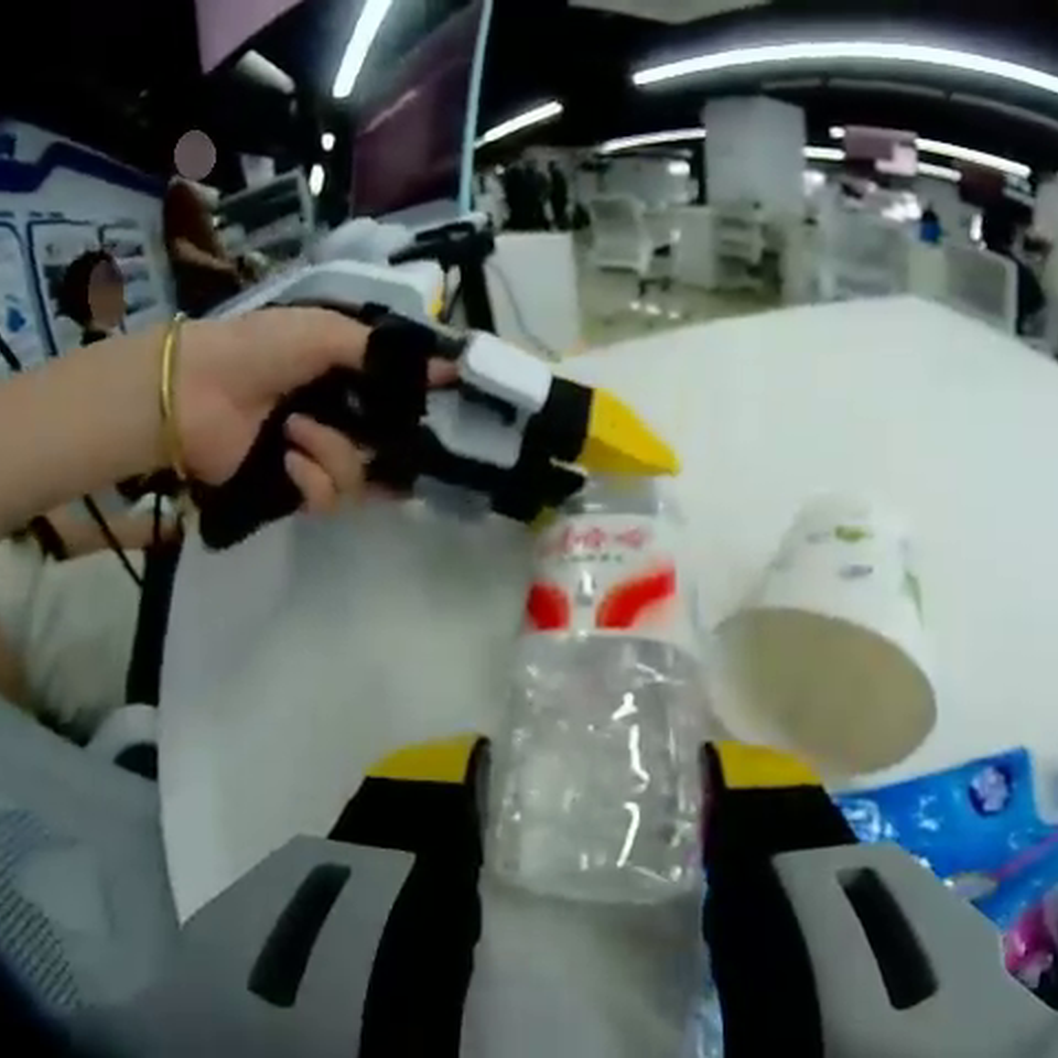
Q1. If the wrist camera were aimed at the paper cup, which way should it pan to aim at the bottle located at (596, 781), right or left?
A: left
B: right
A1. A

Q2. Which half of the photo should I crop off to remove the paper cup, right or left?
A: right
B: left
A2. A

